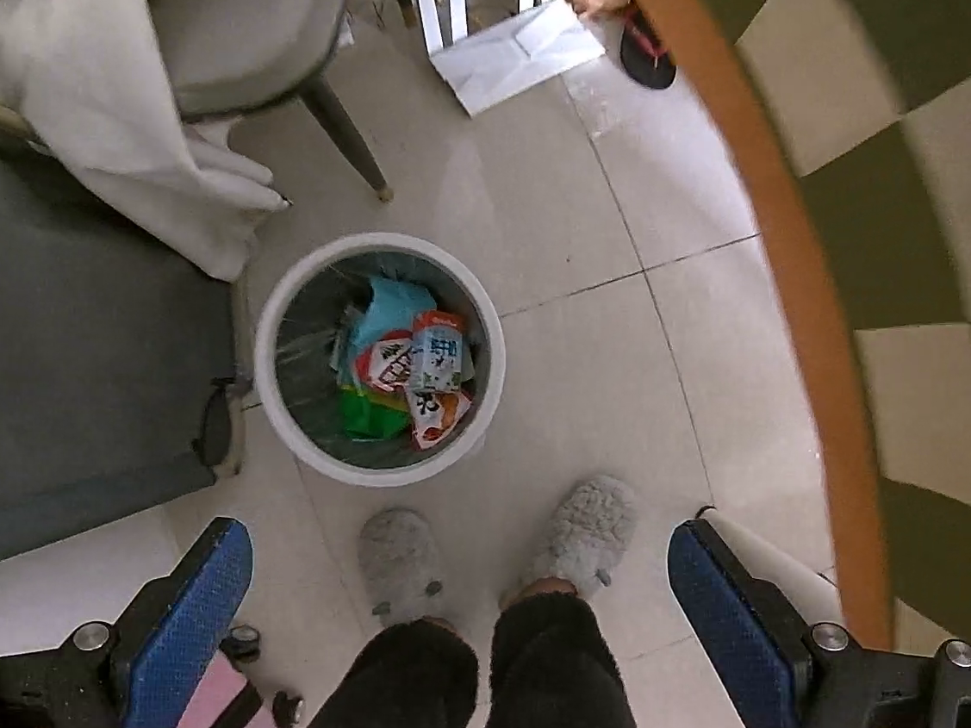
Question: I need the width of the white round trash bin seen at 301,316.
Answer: That'd be about 9.8 in.

